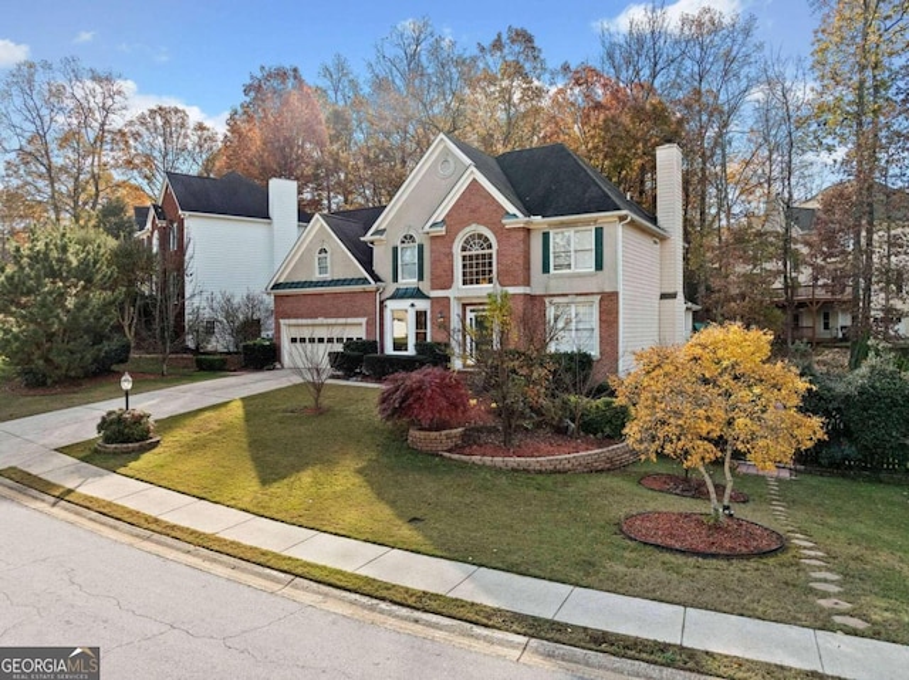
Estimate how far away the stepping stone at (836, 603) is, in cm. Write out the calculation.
Edge pixels: (816, 601), (851, 606)
Real size ≈ 35.2 cm
Apparent size = √((851 - 816)² + (606 - 601)²) = 35 px
Focal length ≈ 560 px
Depth = focal length · real size / apparent size = 560 · 35.2 / 35 = 563.2 cm
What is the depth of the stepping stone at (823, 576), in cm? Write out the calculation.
Edge pixels: (809, 573), (841, 578)
Real size ≈ 36.0 cm
Apparent size = √((841 - 809)² + (578 - 573)²) = 32 px
Depth = focal length · real size / apparent size = 560 · 36.0 / 32 = 630.0 cm
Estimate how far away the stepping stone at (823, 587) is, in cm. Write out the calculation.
Edge pixels: (809, 582), (842, 591)
Real size ≈ 36.3 cm
Apparent size = √((842 - 809)² + (591 - 582)²) = 34 px
Depth = focal length · real size / apparent size = 560 · 36.3 / 34 = 597.9 cm
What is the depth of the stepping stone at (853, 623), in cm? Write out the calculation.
Edge pixels: (831, 617), (869, 627)
Real size ≈ 36.4 cm
Apparent size = √((869 - 831)² + (627 - 617)²) = 39 px
Depth = focal length · real size / apparent size = 560 · 36.4 / 39 = 522.7 cm
